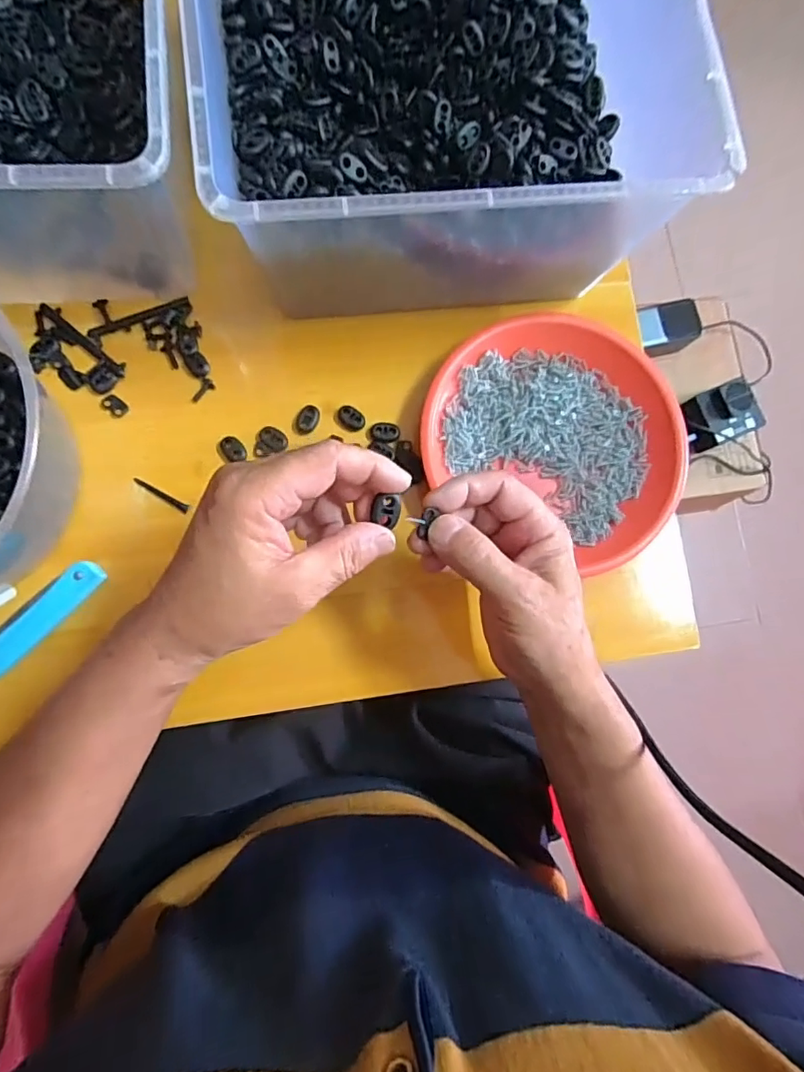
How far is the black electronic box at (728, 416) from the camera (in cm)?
69.9
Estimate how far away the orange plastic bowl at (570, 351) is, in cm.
40.4
